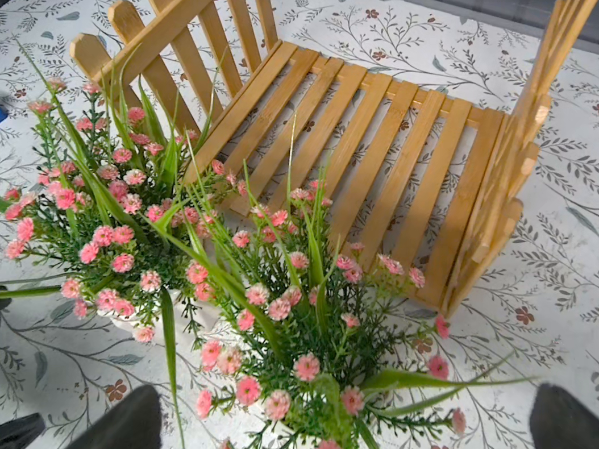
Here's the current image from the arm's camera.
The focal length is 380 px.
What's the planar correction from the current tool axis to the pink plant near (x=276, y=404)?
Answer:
Left 3.4cm; down 5.6cm
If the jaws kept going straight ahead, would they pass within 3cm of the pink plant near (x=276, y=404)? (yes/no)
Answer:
No
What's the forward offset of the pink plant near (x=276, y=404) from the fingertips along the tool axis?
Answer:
4.2cm
